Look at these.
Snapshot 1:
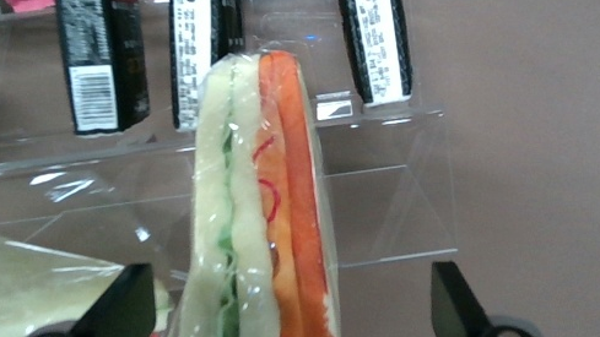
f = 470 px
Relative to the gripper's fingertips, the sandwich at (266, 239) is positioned 1.2 centimeters to the left, 0.3 centimeters up and 1.4 centimeters forward.
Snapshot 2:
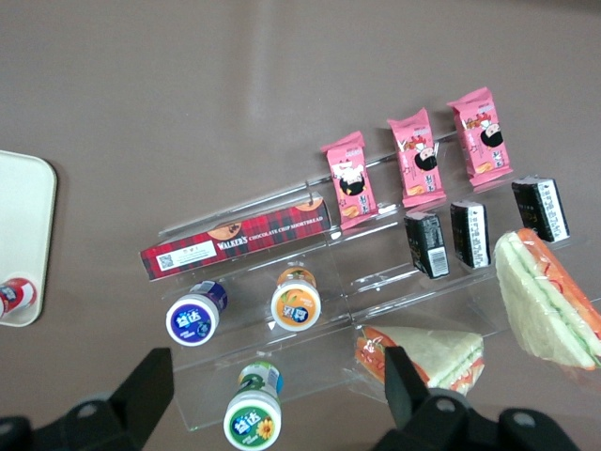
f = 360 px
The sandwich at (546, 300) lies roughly 31.7 centimeters from the fingertips.
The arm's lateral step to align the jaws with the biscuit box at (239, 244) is 7.1 centimeters to the left.
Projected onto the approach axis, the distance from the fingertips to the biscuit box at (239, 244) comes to 29.2 centimeters.
